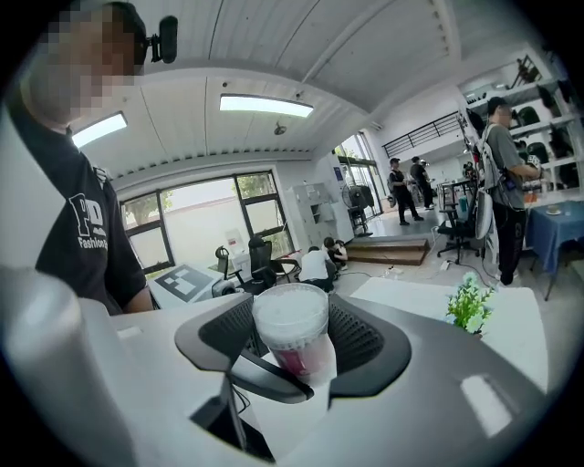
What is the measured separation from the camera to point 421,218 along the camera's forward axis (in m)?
2.73

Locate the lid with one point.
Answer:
(291, 316)

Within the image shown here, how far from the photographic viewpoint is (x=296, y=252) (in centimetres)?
322.8

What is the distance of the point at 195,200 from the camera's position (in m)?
2.48

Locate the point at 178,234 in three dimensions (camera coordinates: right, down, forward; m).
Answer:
(-2.301, 0.136, 2.262)

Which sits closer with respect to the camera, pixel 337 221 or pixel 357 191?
pixel 337 221

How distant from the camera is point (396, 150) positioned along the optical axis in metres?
4.71

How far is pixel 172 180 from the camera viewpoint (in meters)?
2.03

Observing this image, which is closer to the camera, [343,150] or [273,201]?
[273,201]

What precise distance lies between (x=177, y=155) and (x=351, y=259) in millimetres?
3941

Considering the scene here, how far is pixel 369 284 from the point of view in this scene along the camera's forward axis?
0.59 meters

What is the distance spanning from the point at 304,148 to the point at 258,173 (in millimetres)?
1360

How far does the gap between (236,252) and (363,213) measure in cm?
365.6

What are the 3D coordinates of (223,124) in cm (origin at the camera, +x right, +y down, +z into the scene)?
(-108.0, -158.3, 166.3)

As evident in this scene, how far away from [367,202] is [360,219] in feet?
1.88

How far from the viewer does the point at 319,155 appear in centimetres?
342.0

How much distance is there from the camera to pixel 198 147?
191.7 centimetres

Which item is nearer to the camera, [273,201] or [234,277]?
[234,277]
